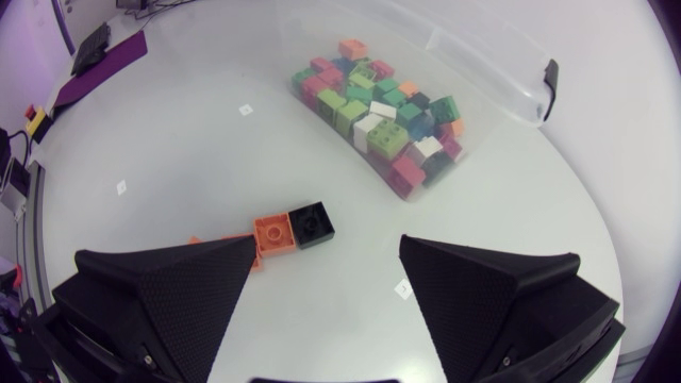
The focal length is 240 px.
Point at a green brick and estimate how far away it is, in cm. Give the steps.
Position in the image: (388, 136)
Edge pixels: (375, 126), (399, 150)
Apparent size = sqrt((399 - 375)**2 + (150 - 126)**2) = 34 px
Real size ~ 3.1 cm
Depth = focal length * real size / apparent size = 240 * 3.1 / 34 = 21.9 cm
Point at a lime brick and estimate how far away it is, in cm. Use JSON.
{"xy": [330, 101], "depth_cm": 25.3}
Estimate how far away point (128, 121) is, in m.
0.277
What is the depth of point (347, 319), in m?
0.186
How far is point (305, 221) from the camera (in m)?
0.208
